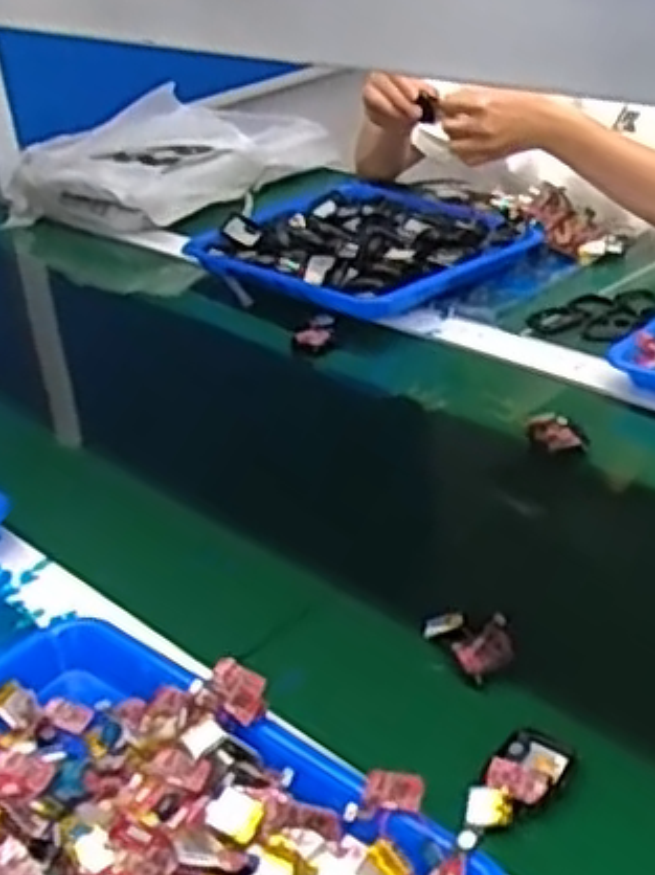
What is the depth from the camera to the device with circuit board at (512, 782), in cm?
56.7
